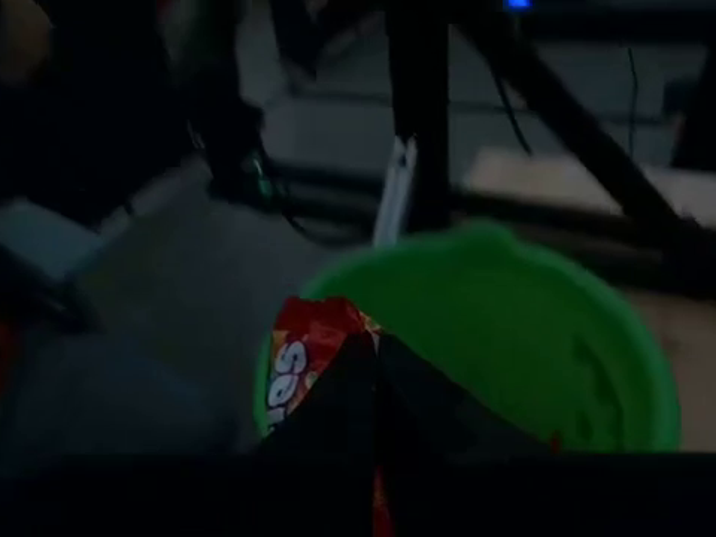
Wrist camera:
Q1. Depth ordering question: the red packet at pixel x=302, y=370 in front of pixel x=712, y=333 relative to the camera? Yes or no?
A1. Yes

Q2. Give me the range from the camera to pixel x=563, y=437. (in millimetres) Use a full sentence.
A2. In this image, the depth of pixel x=563, y=437 is roughly 252 millimeters.

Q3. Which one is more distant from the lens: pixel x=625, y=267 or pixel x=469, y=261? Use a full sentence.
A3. In terms of distance to the camera, between pixel x=625, y=267 and pixel x=469, y=261 the larger belongs to pixel x=625, y=267.

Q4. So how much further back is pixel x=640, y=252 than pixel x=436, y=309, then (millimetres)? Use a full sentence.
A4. With pixel x=436, y=309 set to zero depth, pixel x=640, y=252 sits at 128 millimeters.

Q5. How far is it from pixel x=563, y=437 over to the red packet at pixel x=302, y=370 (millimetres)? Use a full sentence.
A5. A straight line from pixel x=563, y=437 to the red packet at pixel x=302, y=370 would be 189 millimeters long.

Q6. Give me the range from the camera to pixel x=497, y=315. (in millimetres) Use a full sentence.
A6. The camera sees pixel x=497, y=315 at a depth of 269 millimeters.

